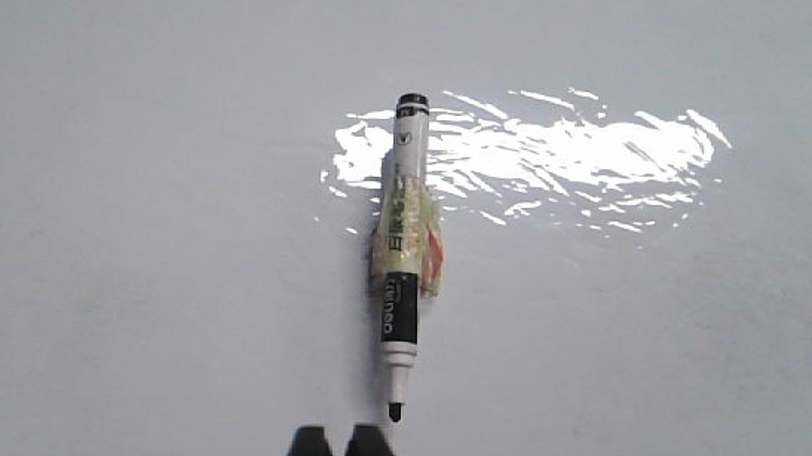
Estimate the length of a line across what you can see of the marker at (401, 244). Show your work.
True size ~ 13.6 cm
Edge pixels: (395, 421), (407, 94)
Apparent size = sqrt((407 - 395)**2 + (421 - 94)**2) = 327 px
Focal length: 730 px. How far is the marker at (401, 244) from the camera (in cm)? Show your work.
Distance = focal length * true size / apparent size = 730 * 13.6 / 327 = 30.4 cm
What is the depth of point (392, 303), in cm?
28.6
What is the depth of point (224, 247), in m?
0.312
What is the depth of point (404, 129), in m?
0.309
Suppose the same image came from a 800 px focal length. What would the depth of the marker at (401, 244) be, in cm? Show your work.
Distance = focal length * true size / apparent size = 800 * 13.6 / 327 = 33.3 cm
